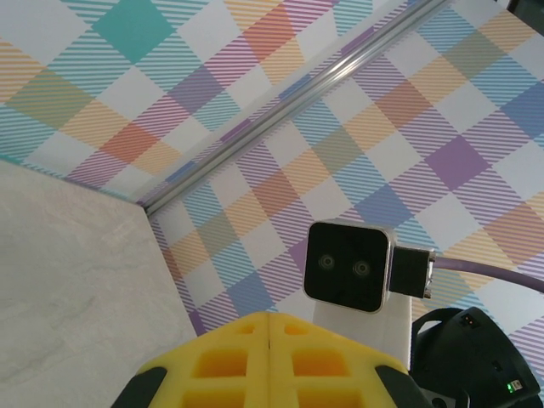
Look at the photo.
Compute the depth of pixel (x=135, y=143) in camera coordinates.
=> 68.5 centimeters.
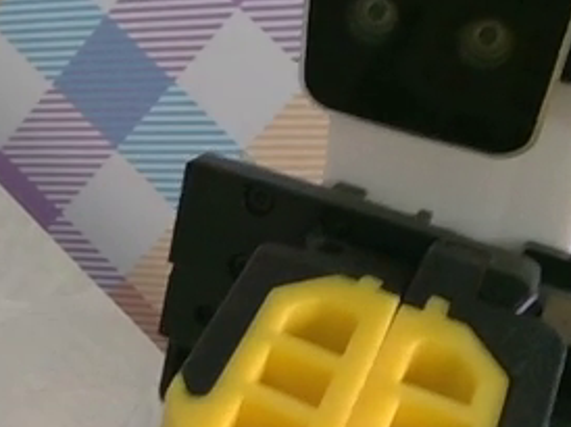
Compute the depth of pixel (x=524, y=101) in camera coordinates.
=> 13.6 centimeters.
